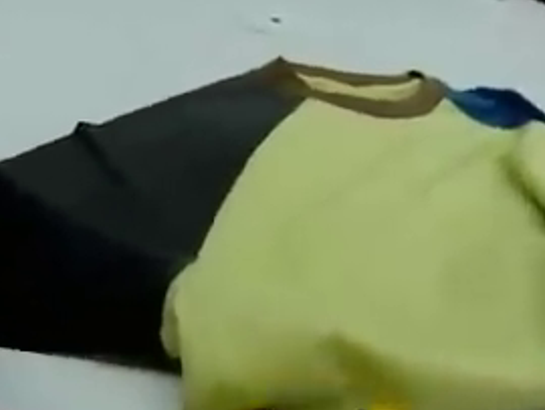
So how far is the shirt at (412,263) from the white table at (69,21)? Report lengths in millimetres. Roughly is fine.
315mm.

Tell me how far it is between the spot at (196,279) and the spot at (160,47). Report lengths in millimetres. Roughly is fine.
205mm.

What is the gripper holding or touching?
No gripper can be seen in the photo, so it can't be told whether it is holding anything.

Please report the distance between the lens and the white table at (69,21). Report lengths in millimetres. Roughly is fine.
301mm.

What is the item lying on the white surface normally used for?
Wearing on the upper body

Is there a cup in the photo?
No, there isn't.

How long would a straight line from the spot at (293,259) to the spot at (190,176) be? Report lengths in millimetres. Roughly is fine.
63mm.

